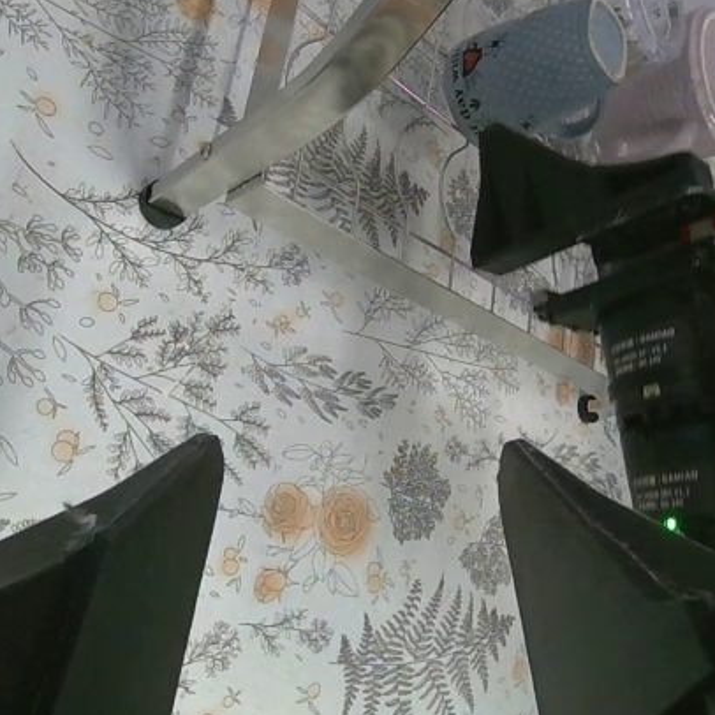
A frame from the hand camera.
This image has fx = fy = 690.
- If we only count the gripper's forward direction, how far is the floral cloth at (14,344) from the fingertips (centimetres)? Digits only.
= 11
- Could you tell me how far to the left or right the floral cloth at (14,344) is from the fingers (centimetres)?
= left by 14
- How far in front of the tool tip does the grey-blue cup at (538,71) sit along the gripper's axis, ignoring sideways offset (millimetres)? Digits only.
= 276
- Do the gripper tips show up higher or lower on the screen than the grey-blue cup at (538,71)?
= lower
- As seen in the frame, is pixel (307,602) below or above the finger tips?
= below
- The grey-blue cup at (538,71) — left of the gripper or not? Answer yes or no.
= no
